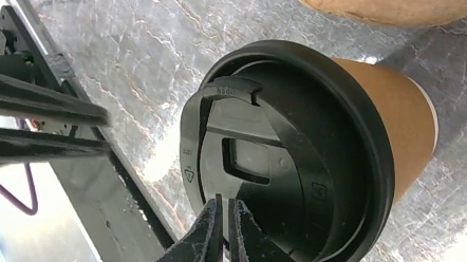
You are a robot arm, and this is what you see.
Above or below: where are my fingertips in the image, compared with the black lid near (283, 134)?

below

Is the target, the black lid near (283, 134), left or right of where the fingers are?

right

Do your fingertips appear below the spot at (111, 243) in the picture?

no

